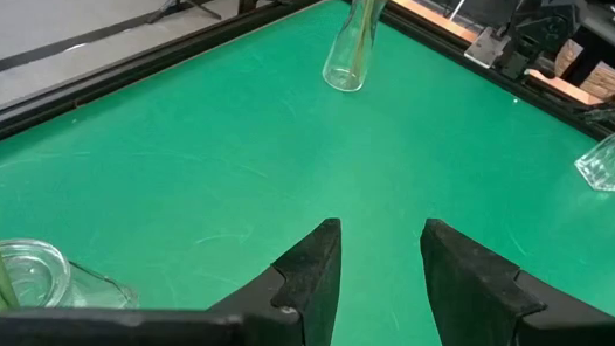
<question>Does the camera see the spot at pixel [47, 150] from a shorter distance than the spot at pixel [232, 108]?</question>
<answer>yes</answer>
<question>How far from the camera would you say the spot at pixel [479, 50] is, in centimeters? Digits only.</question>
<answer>69.0</answer>
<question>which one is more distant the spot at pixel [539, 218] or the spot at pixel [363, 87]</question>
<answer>spot at pixel [363, 87]</answer>
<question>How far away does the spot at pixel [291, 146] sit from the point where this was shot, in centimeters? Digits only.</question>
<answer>44.4</answer>
